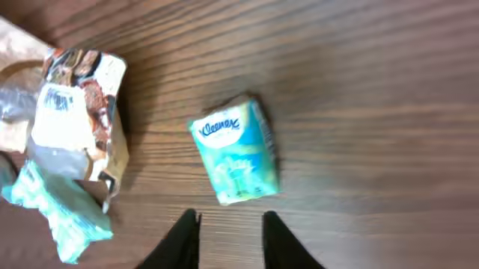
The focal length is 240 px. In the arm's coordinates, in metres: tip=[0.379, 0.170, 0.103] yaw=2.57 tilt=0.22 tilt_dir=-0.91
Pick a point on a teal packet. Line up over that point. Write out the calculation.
Teal packet: at (232, 134)
Going straight down, the gripper lands at: (263, 140)
Error right in the image ~ -0.021 m
Error up in the image ~ 0.005 m
Image right, in the arm's axes = (cos(yaw), sin(yaw)) = (cos(2.57), sin(2.57)) = (-0.841, 0.541)
Image up, in the arm's axes = (-sin(yaw), cos(yaw)) = (-0.541, -0.841)
Move = error right * image right + error up * image up = -0.021 * (-0.841, 0.541) + 0.005 * (-0.541, -0.841) = (0.015, -0.016) m
Goal = tip + move = (0.379, 0.170) + (0.015, -0.016) = (0.394, 0.154) m
Length of the move = sqrt(0.015**2 + (-0.016)**2) = 0.022 m
Lined up before the move (within 0.02 m)? 0.022 >= 0.02, so no
